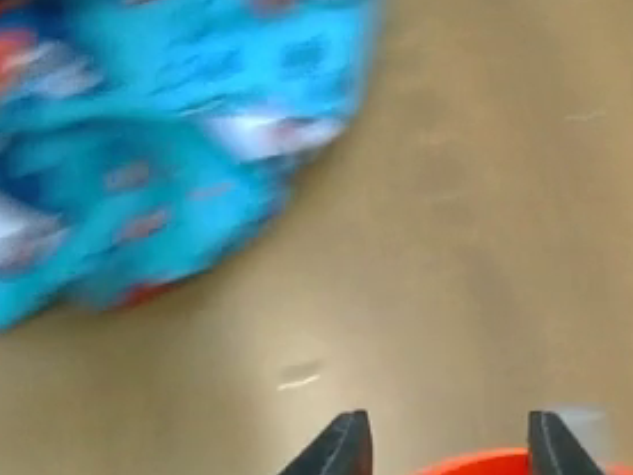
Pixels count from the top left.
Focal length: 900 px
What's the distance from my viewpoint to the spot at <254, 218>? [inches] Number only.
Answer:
15.6
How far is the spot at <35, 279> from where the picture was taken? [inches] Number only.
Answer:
15.3
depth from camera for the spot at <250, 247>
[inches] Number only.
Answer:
16.0
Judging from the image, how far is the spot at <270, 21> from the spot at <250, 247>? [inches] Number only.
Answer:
4.1
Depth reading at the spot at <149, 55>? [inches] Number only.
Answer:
16.2
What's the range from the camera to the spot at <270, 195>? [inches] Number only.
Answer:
15.6
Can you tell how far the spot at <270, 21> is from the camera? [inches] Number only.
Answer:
16.8
